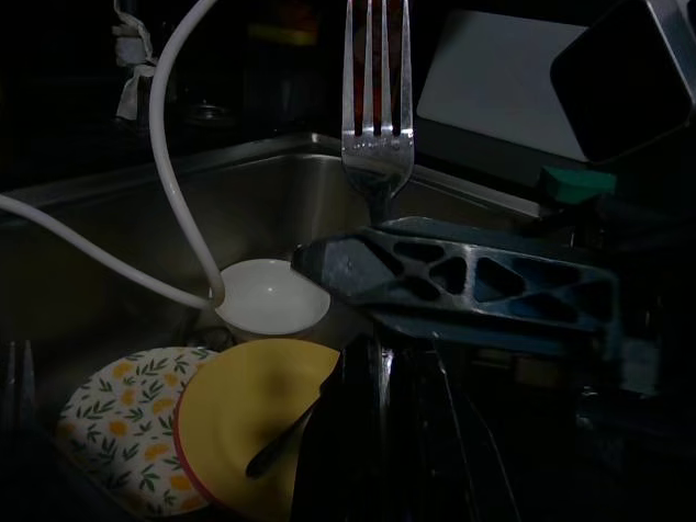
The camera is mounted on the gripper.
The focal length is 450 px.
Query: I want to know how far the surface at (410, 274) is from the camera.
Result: I'd estimate 10.5 cm.
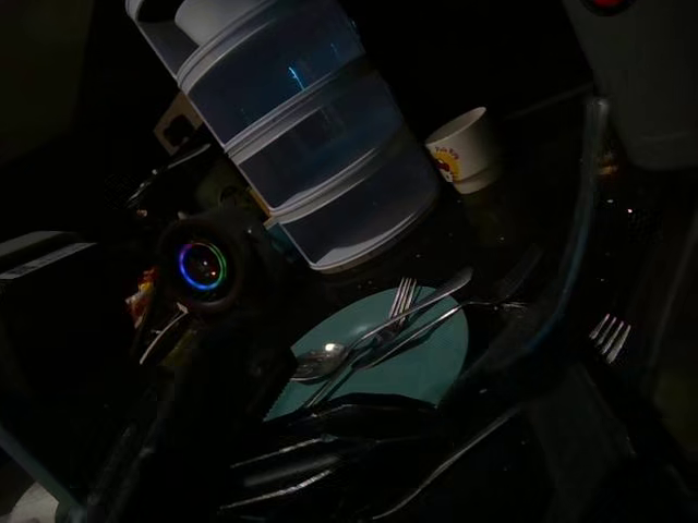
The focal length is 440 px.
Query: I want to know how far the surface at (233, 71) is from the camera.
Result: I'd estimate 49.5 cm.
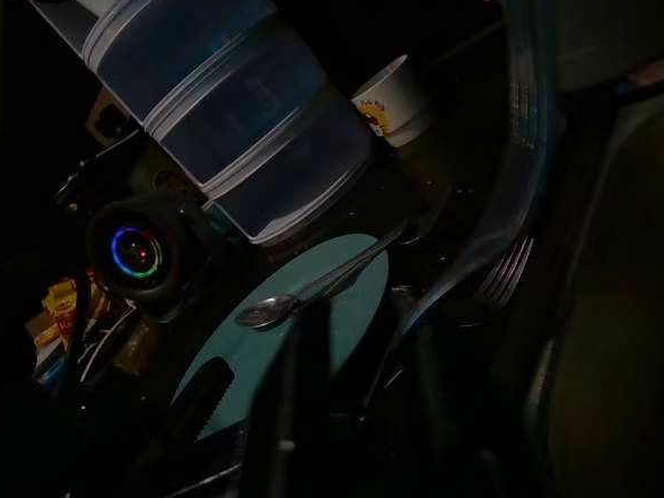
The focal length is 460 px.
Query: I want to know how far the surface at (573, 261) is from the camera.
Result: I'd estimate 26.8 cm.
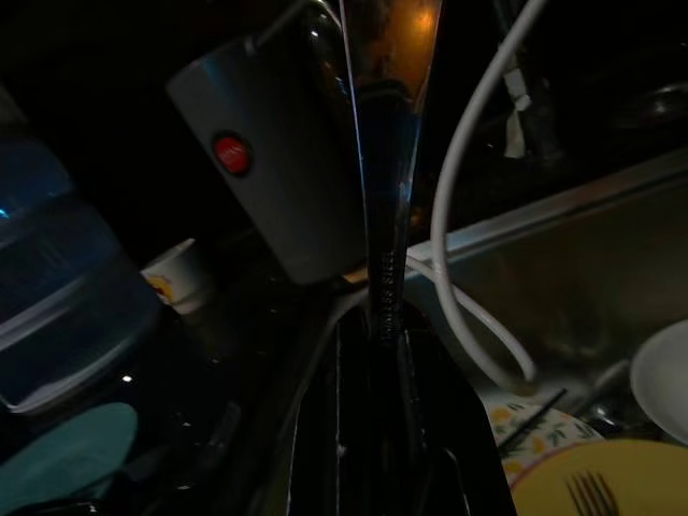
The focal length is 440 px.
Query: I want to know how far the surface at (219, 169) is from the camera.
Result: I'd estimate 41.7 cm.
